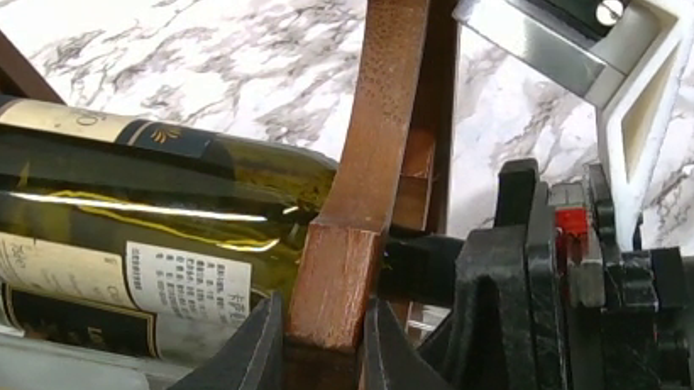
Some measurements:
Could you tell me how far to the left or right the green wine bottle at (65,199) is from the fingers? About 3.9 inches to the left.
Along the approach axis only, how far from the fingertips to the green wine bottle at (65,199)? Still 3.1 inches.
